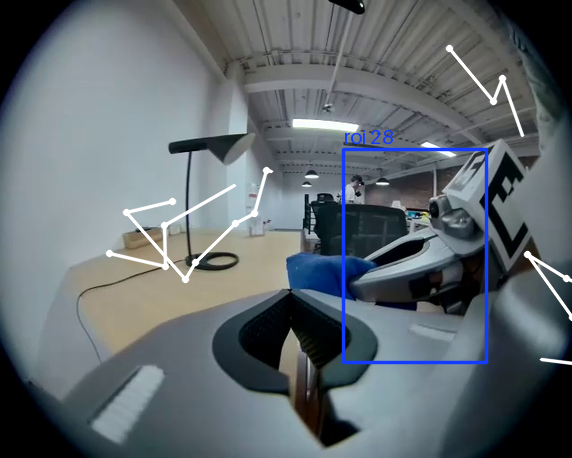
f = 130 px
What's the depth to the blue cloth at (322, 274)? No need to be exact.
14 centimeters from the camera.
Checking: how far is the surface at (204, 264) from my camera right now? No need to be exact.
Looks like 42 centimeters.
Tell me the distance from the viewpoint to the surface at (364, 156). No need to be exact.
425 centimeters from the camera.
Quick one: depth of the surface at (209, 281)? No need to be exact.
Close to 35 centimeters.
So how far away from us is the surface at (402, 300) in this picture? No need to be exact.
Its depth is about 8 centimeters.
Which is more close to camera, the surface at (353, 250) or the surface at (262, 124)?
The surface at (353, 250) is nearer.
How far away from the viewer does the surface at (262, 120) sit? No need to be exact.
274 centimeters or so.
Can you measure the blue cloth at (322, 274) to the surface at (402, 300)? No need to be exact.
It comes to 8 centimeters.
